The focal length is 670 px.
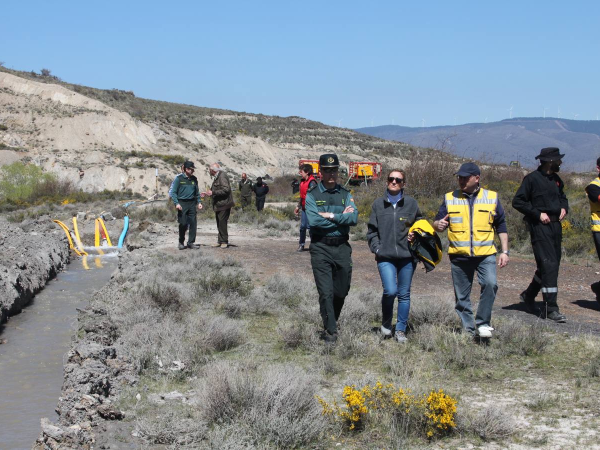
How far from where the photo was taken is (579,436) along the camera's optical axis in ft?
14.6

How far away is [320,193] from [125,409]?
2636mm

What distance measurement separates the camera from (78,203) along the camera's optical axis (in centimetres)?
3293

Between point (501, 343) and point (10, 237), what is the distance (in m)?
15.3

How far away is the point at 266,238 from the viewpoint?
700 inches

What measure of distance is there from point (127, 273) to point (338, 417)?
752 centimetres

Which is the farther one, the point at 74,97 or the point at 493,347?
the point at 74,97

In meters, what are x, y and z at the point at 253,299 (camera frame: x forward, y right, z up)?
(9.04, -0.63, -1.00)

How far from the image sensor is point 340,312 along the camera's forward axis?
7.09m

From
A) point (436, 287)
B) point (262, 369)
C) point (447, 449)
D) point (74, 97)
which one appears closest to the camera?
point (447, 449)

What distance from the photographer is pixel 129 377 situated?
6007 millimetres

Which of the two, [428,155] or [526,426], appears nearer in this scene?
[526,426]

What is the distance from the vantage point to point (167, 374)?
6.04 m

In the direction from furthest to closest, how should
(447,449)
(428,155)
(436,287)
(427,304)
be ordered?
(428,155) > (436,287) > (427,304) > (447,449)

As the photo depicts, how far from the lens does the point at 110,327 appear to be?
7769 millimetres

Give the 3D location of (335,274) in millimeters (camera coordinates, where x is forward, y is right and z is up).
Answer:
(6488, 341, -477)

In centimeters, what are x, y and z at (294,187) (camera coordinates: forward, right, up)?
(3484, -27, 194)

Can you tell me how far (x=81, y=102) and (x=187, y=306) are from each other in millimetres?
55397

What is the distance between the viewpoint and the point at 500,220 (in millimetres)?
6600

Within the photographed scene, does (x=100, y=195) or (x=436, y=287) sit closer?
(x=436, y=287)

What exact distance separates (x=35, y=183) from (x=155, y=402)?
1355 inches

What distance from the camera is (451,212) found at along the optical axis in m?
6.53

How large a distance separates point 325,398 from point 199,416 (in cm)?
104
